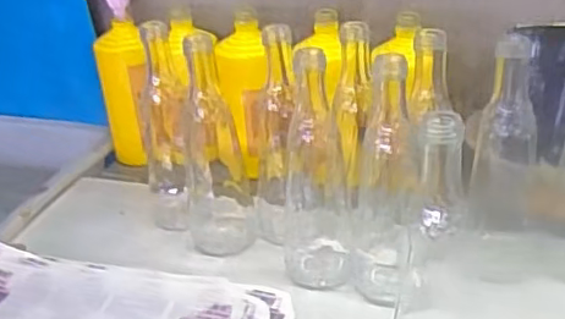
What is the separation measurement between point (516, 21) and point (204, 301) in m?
0.44

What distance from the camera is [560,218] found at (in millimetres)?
625

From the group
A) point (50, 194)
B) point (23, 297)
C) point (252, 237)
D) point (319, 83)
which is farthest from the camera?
point (50, 194)

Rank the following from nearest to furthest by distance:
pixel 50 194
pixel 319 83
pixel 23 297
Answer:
pixel 319 83 < pixel 23 297 < pixel 50 194

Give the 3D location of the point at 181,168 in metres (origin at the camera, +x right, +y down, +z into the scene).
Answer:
(-0.104, 0.009, 0.717)

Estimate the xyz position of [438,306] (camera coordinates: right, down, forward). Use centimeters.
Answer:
(12.6, 11.8, 56.1)

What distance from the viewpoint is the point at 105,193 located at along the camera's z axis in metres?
0.81

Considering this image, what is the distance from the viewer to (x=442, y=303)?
56.4 centimetres

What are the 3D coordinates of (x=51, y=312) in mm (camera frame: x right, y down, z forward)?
(-206, 137, 625)

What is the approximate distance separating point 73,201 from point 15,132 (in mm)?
388

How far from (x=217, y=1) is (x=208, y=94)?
241 millimetres

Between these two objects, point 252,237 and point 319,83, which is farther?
point 252,237

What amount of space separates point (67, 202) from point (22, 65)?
0.31 meters

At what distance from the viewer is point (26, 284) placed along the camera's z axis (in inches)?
26.43

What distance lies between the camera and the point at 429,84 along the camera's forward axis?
611 millimetres

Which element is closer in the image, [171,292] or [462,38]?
[171,292]

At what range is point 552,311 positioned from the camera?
0.57 m

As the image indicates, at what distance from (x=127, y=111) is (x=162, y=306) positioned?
351 mm

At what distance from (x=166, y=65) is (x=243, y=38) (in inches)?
5.46

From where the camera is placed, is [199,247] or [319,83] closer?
[319,83]

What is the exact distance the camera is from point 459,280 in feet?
1.92

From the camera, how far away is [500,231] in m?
0.63

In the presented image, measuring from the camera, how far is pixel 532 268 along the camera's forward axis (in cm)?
60.5
